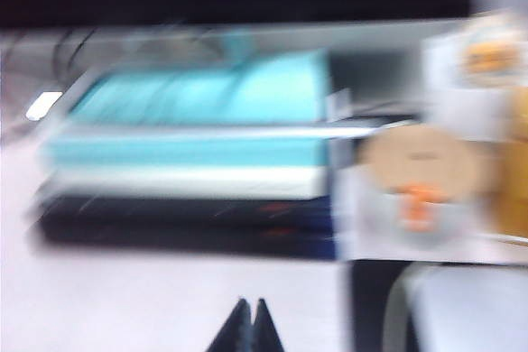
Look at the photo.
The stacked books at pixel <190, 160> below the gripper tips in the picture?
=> No
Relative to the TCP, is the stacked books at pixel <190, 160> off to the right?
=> No
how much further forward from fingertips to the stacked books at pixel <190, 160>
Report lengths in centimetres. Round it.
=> 25 centimetres
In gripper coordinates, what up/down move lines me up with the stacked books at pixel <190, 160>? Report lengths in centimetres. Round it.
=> Down by 12 centimetres
